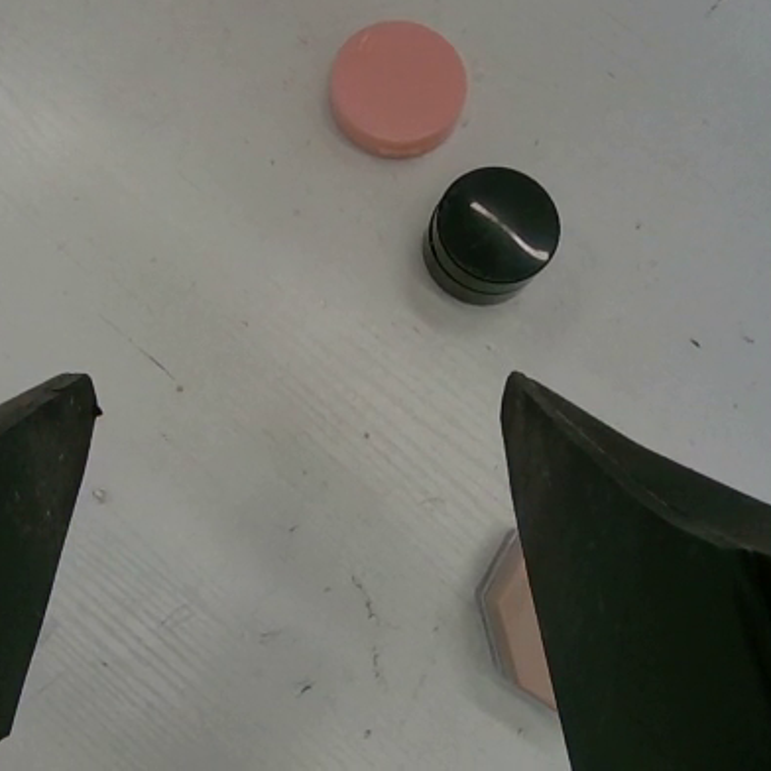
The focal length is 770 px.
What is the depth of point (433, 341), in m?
0.298
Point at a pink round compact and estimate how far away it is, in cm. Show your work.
Location: (400, 81)
Edge pixels: (331, 89), (467, 89)
Size in pixels = 467 - 331 = 136 px
True size ≈ 5.4 cm
Distance = focal length × true size / size in pixels = 770 × 5.4 / 136 = 30.6 cm
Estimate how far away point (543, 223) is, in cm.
27.8
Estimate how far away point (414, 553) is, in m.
0.280
